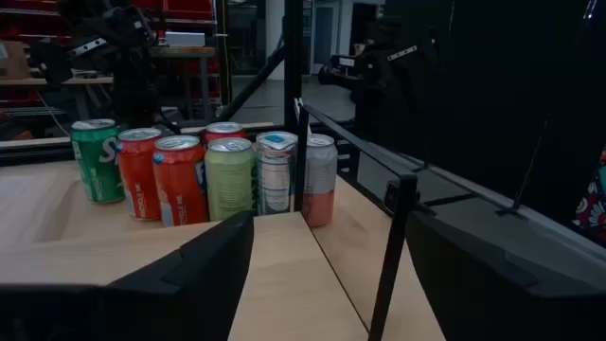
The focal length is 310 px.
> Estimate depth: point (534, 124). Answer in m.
1.974 m
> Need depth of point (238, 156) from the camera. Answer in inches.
14.6 in
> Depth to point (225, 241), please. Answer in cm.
7.9 cm
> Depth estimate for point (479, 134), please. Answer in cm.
230.5 cm
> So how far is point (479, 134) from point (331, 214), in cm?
227.0 cm
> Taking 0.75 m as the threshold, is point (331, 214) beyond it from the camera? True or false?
False
